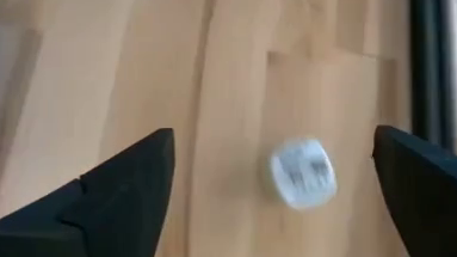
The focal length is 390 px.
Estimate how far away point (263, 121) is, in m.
0.234
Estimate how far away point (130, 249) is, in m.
0.076
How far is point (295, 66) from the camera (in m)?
0.247
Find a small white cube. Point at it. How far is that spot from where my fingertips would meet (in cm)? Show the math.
Where the fingertips would meet: pixel (284, 147), depth ≈ 10.9 cm
Small white cube: pixel (302, 172), depth ≈ 19.4 cm
Forward = object depth - fingertip depth = 19.4 - 10.9 = 8.5 cm
Right of the fingertips ≈ 1.7 cm
Down from the fingertips ≈ 2.7 cm
Straight-line distance = √(forward² + right² + down²) = √(8.5² + 1.7² + 2.7²) = 9.1 cm
